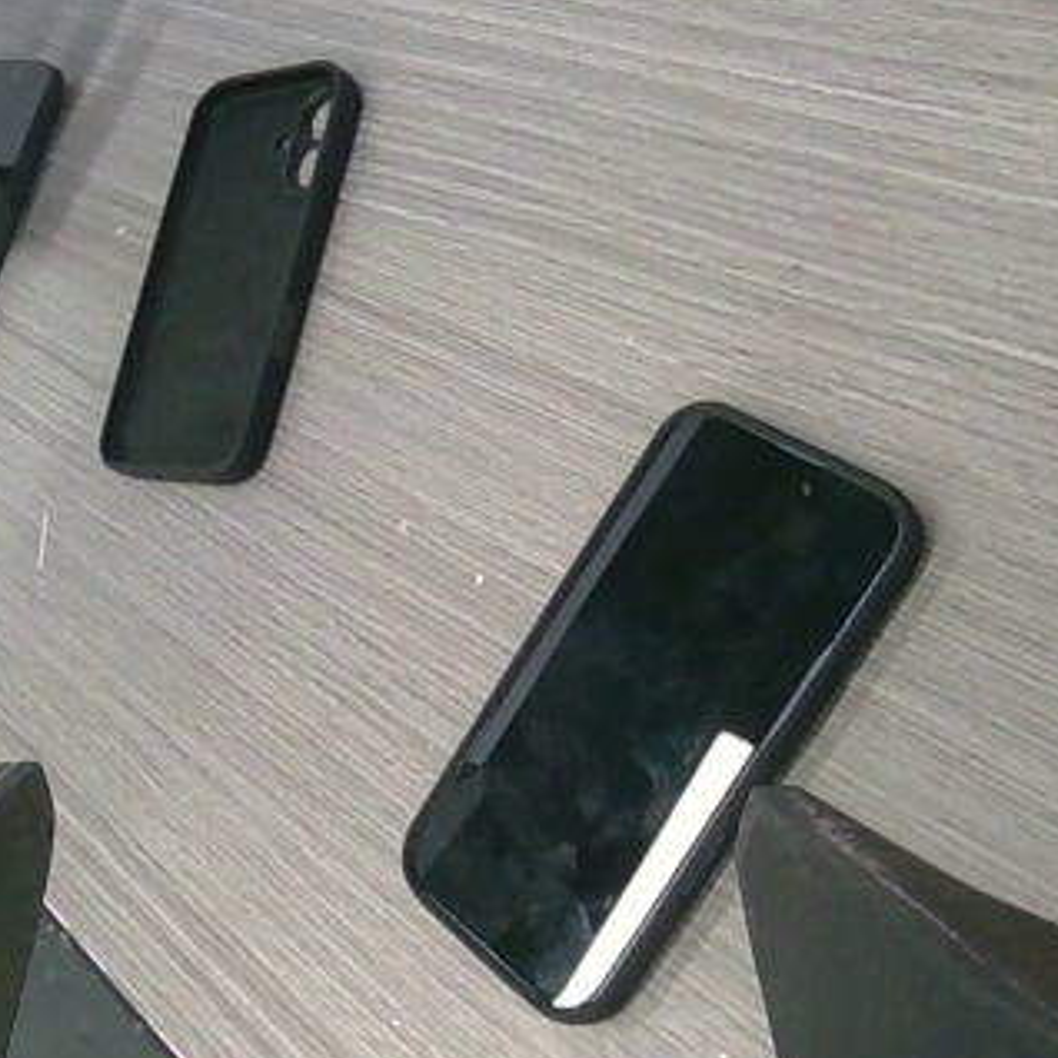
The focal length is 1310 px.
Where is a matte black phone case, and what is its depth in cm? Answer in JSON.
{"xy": [241, 247], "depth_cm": 45.6}
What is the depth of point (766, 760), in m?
0.301
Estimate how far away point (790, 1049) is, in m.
0.130
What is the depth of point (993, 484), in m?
0.294
